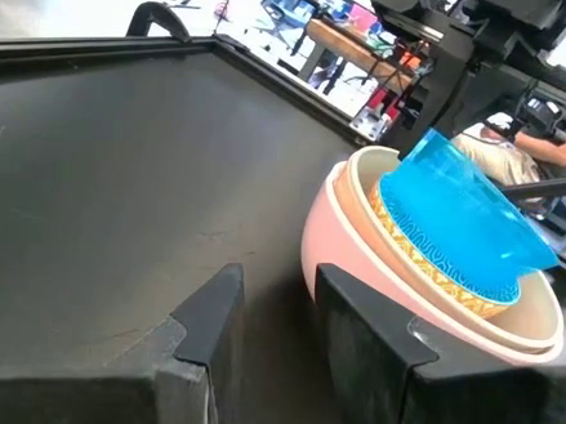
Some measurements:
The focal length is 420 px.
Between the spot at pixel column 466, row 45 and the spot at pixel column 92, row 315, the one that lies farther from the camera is the spot at pixel column 466, row 45.
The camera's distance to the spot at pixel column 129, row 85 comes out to 17.9 in.
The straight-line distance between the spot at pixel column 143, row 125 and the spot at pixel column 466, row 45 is 11.0 in.
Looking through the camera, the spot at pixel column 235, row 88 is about 25.9 in away.
